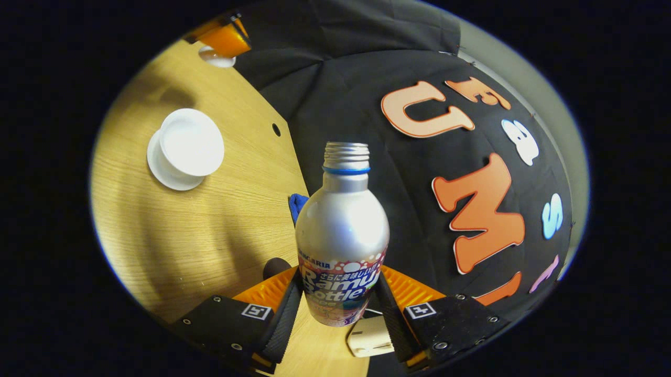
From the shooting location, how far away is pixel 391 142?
469 millimetres

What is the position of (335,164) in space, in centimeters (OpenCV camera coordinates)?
(-0.1, -1.7, 8.8)

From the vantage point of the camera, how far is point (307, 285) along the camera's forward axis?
10.5 centimetres

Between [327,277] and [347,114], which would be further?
[347,114]

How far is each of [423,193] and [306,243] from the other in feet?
1.365

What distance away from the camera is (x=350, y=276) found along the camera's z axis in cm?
8.9

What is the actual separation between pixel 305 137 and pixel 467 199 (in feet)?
1.859

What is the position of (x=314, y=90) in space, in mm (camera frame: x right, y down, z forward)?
(-92, -463, 550)

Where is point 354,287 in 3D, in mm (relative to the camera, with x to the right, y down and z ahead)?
(11, 70, 94)

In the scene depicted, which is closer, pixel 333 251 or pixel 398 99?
pixel 333 251

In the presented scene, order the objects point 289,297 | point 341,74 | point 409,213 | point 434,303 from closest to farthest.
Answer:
1. point 434,303
2. point 289,297
3. point 409,213
4. point 341,74

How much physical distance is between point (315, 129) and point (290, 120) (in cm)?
16.2

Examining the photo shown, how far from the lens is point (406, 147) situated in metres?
0.454

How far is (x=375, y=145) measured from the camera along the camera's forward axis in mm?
485

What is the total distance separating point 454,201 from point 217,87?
721 mm

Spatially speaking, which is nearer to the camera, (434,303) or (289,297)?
(434,303)

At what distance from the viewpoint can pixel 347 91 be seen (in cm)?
52.6

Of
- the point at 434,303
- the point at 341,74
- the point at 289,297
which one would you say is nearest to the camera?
the point at 434,303

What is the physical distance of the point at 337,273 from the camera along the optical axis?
8.8cm

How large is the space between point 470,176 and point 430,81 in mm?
479

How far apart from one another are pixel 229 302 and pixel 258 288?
1.22 inches

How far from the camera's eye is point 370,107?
502 mm

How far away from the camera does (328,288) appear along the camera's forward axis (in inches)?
3.69
